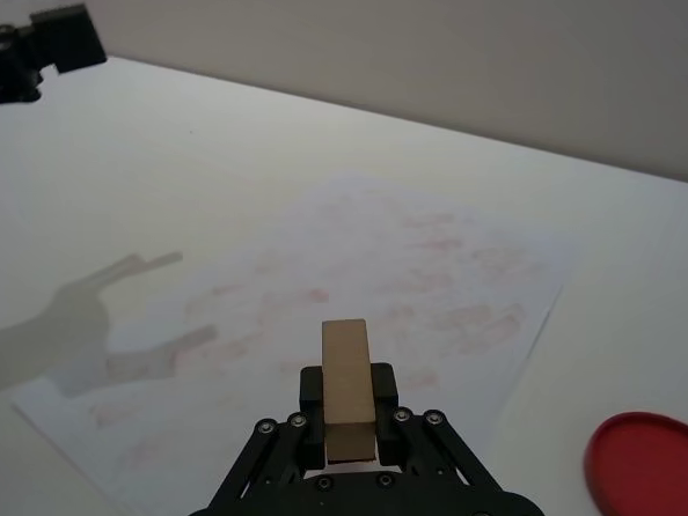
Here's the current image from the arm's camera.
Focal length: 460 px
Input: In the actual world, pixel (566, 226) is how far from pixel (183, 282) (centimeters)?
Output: Approximately 27.9 centimeters
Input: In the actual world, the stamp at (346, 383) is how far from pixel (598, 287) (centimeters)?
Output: Approximately 20.6 centimeters
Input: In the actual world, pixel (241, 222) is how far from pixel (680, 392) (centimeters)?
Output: Approximately 29.8 centimeters
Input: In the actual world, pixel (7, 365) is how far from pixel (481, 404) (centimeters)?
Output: Approximately 26.3 centimeters
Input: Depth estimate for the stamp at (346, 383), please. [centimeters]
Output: Approximately 16.5 centimeters
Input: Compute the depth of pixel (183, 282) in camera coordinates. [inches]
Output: Approximately 12.0 inches
